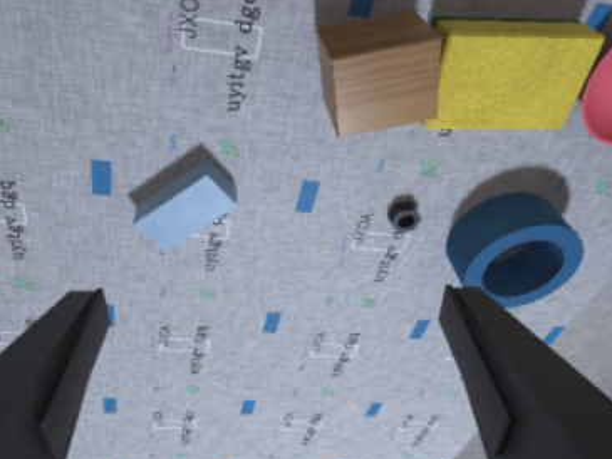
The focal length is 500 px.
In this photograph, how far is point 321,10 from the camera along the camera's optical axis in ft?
1.130

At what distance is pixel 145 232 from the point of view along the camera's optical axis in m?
0.420

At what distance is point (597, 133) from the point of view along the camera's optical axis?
0.428m

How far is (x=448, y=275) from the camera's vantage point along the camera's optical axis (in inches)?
21.68

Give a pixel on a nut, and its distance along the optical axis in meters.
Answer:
(406,221), 0.481 meters

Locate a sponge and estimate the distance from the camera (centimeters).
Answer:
[510,71], 36.0 centimeters

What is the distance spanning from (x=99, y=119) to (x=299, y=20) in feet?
0.553

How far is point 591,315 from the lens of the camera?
2.168 m

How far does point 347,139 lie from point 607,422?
0.369 metres

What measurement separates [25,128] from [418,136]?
316 mm

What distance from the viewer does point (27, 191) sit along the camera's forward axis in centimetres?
40.4

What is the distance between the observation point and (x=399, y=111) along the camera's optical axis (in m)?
0.341

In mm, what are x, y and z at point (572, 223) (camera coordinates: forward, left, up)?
(524, -267, 7)

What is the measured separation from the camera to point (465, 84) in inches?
14.21

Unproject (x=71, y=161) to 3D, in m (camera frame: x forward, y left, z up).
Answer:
(0.391, 0.192, 0.056)

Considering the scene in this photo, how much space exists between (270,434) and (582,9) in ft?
2.080
